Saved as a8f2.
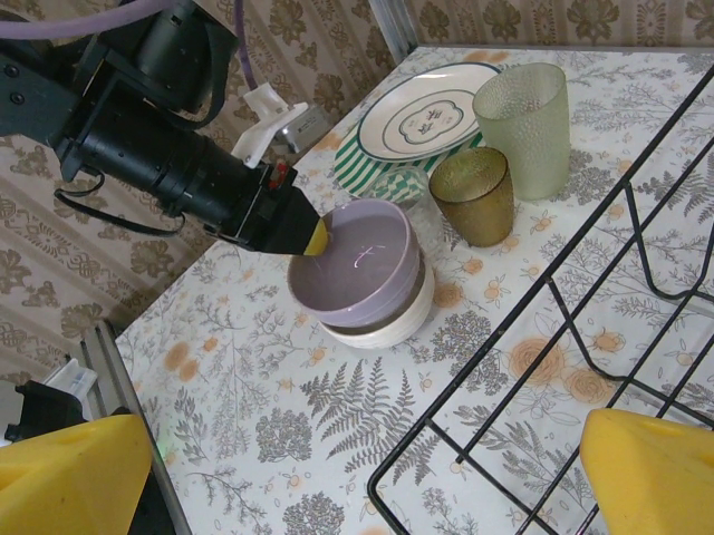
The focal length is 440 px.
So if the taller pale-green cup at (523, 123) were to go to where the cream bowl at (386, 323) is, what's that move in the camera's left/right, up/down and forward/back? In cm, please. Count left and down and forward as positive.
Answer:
(11.5, 16.5, -0.8)
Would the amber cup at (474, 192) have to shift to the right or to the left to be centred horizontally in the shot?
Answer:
left
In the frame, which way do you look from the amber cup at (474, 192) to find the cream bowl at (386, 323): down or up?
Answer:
down
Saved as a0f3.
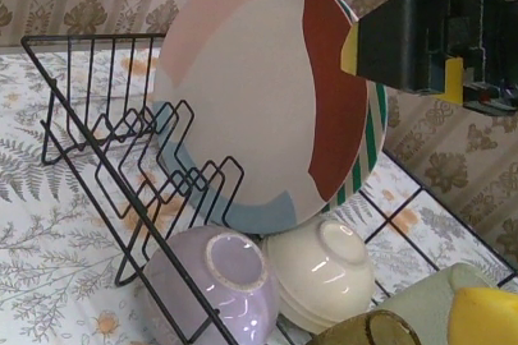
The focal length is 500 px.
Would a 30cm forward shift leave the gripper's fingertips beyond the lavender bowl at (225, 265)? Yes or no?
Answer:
yes
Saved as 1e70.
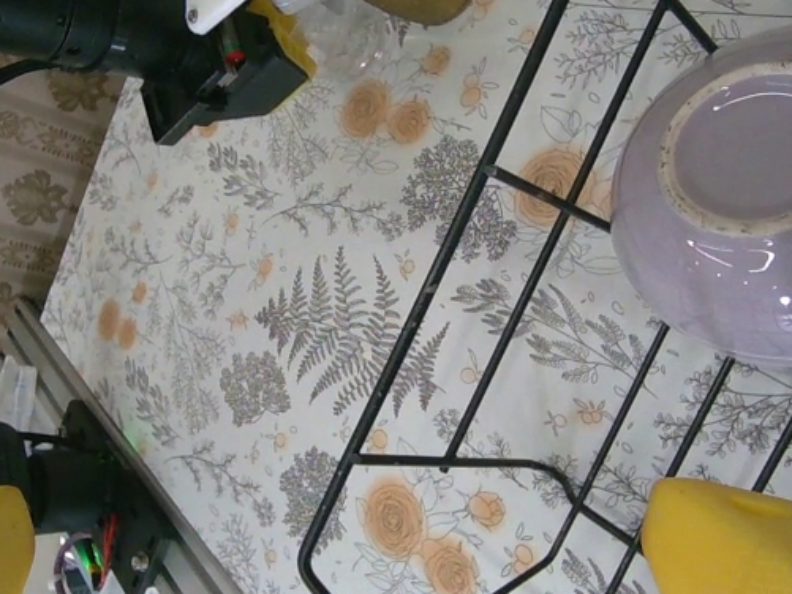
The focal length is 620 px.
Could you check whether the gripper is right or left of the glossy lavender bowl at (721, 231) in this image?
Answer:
left
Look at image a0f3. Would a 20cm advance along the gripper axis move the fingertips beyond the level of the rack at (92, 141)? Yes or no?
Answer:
no
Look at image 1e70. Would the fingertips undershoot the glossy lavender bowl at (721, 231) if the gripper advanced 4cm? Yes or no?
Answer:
yes
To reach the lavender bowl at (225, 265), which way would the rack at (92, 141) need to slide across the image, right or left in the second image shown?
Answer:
right
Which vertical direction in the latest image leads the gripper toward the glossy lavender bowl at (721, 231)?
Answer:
up
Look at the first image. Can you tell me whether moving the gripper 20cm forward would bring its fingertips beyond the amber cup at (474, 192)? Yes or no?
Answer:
no
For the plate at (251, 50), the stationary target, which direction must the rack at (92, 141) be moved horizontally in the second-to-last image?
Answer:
right
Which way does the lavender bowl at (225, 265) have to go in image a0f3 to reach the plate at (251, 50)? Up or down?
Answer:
up
